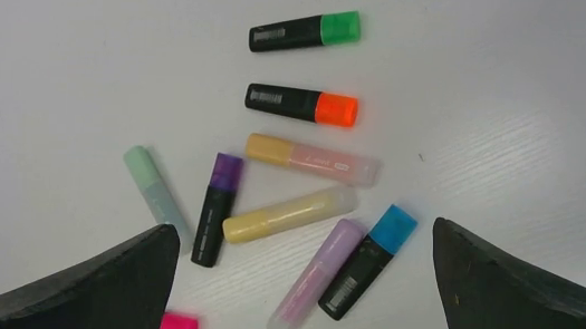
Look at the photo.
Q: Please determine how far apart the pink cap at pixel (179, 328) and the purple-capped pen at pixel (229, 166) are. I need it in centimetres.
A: 15.5 cm
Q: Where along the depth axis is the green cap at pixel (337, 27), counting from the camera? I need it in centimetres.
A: 38.1 cm
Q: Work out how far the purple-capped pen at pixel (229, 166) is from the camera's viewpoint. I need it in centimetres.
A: 39.9 cm
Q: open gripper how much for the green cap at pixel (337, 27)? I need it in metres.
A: 0.034 m
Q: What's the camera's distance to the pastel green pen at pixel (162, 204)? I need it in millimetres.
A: 426 mm
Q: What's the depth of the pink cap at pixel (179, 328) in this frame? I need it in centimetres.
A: 40.2 cm
